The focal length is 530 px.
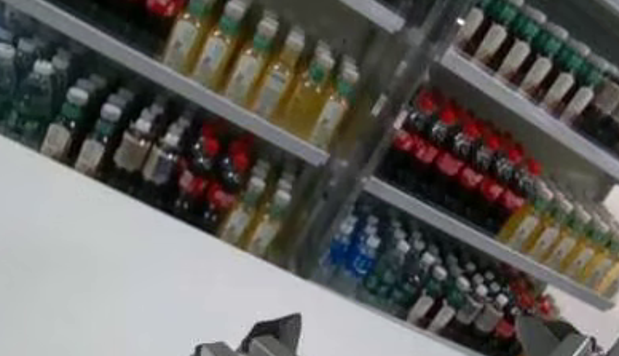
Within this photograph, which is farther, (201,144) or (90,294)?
(201,144)

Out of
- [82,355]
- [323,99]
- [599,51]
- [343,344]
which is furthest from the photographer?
[599,51]

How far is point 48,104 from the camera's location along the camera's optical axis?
1234 millimetres

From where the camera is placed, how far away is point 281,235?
4.454 feet

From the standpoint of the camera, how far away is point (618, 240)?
138.6 cm

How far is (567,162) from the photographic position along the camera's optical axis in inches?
64.99

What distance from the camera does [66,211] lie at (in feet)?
1.556

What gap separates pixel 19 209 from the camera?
17.63 inches

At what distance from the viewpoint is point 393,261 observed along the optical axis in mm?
1370

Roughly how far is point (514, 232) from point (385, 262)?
0.365 m

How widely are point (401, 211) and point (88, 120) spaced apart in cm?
85.5

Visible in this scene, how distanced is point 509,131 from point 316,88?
702mm

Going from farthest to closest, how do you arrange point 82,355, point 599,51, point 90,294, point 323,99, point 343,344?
1. point 599,51
2. point 323,99
3. point 343,344
4. point 90,294
5. point 82,355

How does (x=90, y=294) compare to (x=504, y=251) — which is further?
(x=504, y=251)

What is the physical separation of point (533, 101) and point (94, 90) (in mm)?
1064

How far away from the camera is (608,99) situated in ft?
4.222

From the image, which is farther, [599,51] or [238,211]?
[599,51]

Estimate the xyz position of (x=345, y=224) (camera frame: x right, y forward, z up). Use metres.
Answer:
(0.097, 1.366, -0.121)

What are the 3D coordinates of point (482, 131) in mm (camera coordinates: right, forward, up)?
(473, 1390, 126)

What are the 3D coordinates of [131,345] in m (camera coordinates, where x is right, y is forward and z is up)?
(-0.122, 0.380, -0.117)

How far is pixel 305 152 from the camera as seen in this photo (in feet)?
4.118

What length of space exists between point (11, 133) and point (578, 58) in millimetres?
1338

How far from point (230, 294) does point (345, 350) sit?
0.393ft
